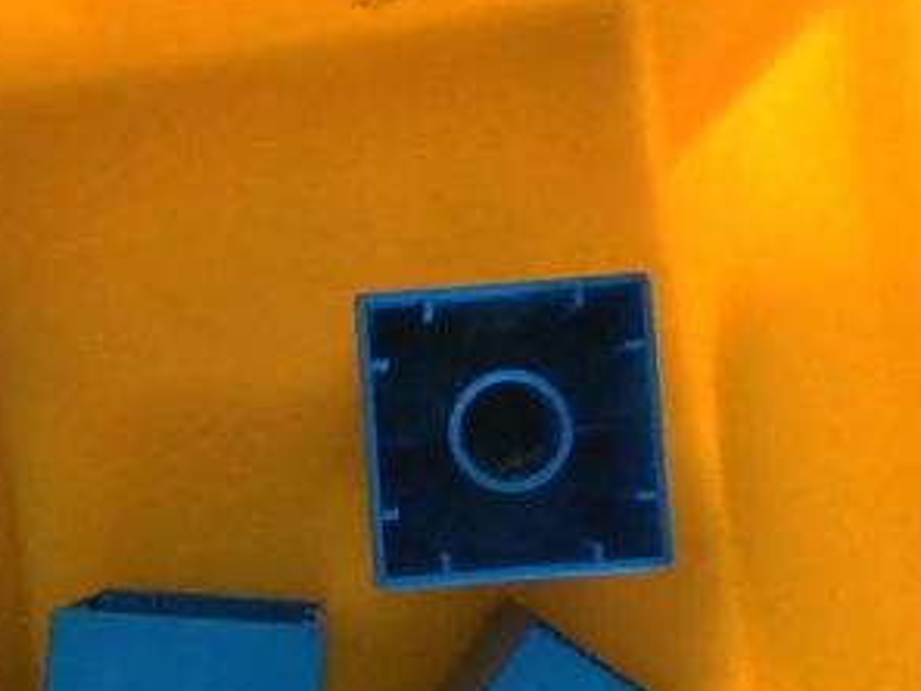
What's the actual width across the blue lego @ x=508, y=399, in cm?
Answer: Probably around 3.1 centimetres.
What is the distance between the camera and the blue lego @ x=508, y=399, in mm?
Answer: That's 139 millimetres.
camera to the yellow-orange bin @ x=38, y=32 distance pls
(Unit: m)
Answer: The camera is 0.156 metres from the yellow-orange bin @ x=38, y=32.
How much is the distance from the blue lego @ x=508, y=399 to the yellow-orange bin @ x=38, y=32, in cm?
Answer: Just about 7.6 centimetres.
